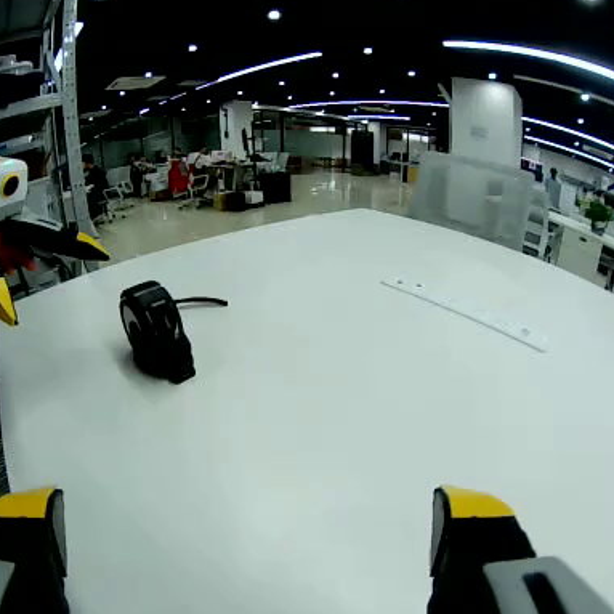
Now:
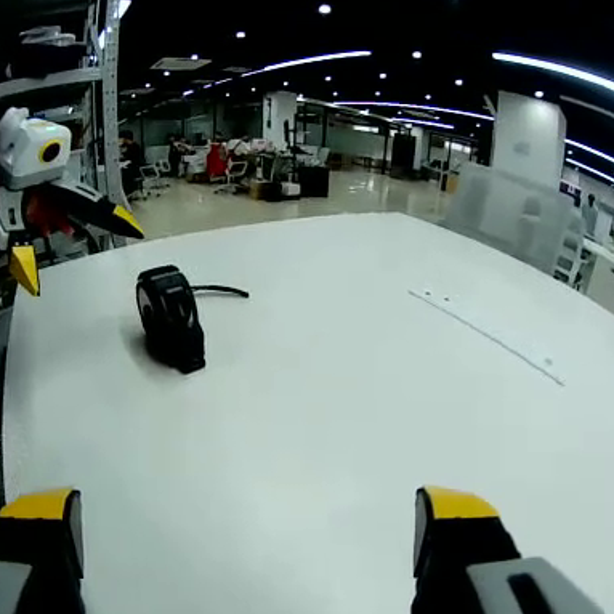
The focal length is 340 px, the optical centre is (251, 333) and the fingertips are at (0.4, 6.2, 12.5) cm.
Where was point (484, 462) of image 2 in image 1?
[479, 442]
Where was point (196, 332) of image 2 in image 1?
[183, 343]
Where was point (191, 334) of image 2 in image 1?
[178, 345]
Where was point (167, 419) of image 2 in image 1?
[159, 430]
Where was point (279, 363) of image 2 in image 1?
[265, 364]
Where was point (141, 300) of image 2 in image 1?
[126, 317]
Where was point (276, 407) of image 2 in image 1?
[267, 406]
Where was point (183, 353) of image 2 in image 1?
[172, 364]
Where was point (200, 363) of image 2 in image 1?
[190, 372]
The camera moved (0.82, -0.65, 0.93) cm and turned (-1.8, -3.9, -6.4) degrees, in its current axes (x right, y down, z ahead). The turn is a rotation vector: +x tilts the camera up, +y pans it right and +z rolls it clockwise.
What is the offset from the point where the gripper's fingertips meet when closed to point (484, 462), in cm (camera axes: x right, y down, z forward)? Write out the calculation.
Same point in image 1: (479, 442)
Lens distortion: too large to triangulate
Depth by eye ≈ 22.8 cm
Right of the camera ≈ 20.2 cm
Down from the camera ≈ 11.3 cm
Offset = (right, down, depth) − fingertips = (20.2, 11.3, 22.8) − (0.4, 6.2, 12.5) = (19.8, 5.1, 10.3) cm
Would the fingertips close on that exact spot? no
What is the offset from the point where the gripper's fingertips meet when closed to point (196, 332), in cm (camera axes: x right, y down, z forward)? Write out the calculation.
Same point in image 1: (183, 343)
Lens distortion: too large to triangulate
Depth by eye ≈ 33.1 cm
Right of the camera ≈ -5.5 cm
Down from the camera ≈ 0.0 cm
Offset = (right, down, depth) − fingertips = (-5.5, 0.0, 33.1) − (0.4, 6.2, 12.5) = (-5.9, -6.2, 20.6) cm
Would the fingertips close on that exact spot? no
